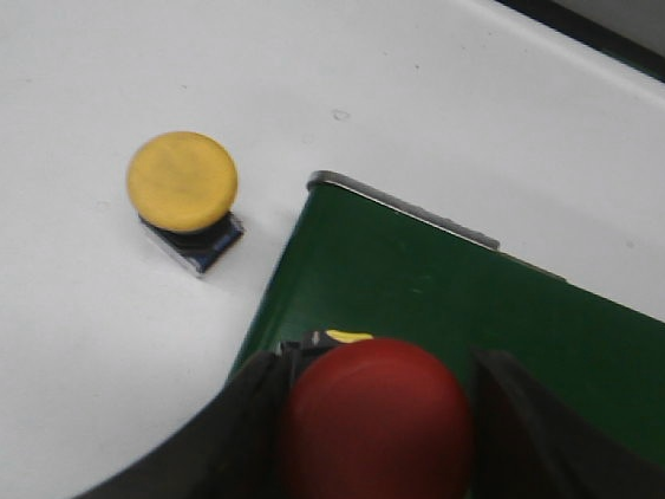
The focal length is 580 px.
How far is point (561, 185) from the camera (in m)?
0.33
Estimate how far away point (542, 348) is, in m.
0.23
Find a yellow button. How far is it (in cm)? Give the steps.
Pixel: (182, 172)
Edge pixels: (128, 182), (236, 182)
Span in the image = 236 - 128 = 108 px
Actual span ≈ 3.7 cm
Distance = focal length × actual span / span in the image = 580 × 3.7 / 108 = 19.9 cm
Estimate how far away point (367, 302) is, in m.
0.22
